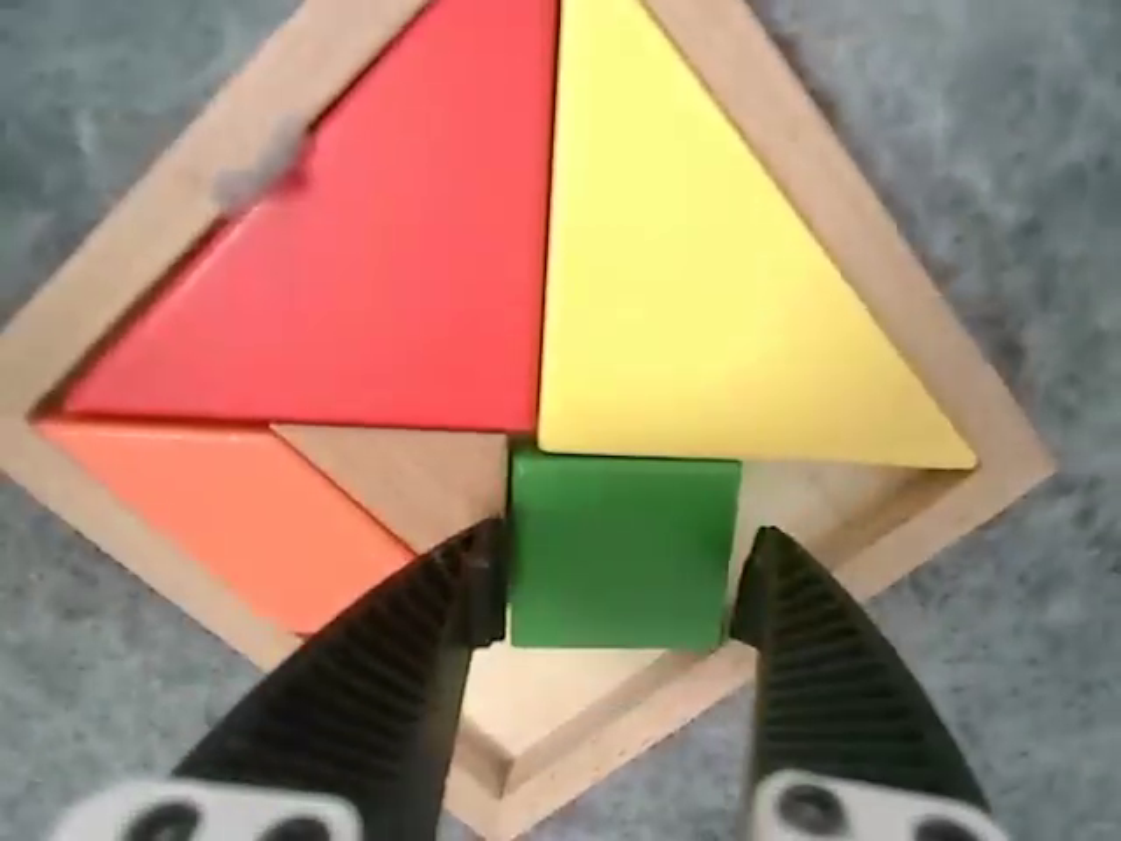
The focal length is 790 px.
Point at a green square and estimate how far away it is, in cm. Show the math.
Pixel: (622, 549)
Edges: (514, 547), (731, 555)
Span in the image = √((731 − 514)² + (555 − 547)²) = 217 px
Real span ≈ 3.5 cm
Depth = focal length × real span / span in the image = 790 × 3.5 / 217 = 12.7 cm
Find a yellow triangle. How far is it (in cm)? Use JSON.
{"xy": [701, 298], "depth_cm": 11.3}
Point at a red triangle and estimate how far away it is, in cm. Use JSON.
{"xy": [379, 244], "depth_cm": 10.9}
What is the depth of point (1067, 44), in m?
0.110
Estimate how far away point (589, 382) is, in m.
0.116
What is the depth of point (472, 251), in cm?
10.9
